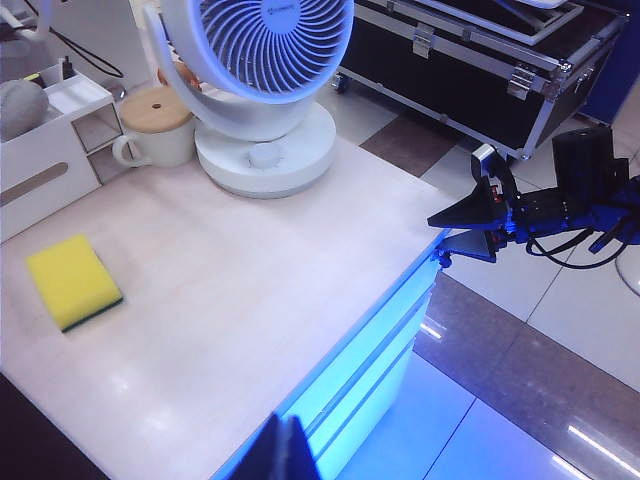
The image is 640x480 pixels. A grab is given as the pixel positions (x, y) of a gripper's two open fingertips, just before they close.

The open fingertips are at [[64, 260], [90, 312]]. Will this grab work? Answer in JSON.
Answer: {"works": false, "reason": "too_narrow"}

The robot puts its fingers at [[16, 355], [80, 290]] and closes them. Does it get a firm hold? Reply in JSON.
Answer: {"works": false, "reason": "finger_hits_object"}

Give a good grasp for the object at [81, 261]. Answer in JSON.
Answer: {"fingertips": [[36, 305], [114, 266]]}

